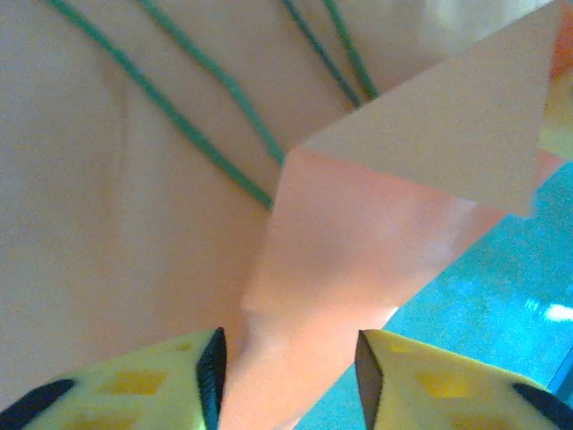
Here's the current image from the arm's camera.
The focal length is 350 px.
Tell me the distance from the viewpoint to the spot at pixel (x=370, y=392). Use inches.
3.1 in.
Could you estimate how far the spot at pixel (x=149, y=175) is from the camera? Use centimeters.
16.3 cm.
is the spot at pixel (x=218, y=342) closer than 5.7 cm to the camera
No.
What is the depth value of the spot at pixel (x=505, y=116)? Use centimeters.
7.8 cm.
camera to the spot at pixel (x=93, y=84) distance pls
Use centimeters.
15.5 cm.
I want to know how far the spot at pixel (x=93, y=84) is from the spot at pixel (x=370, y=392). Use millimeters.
162 mm.
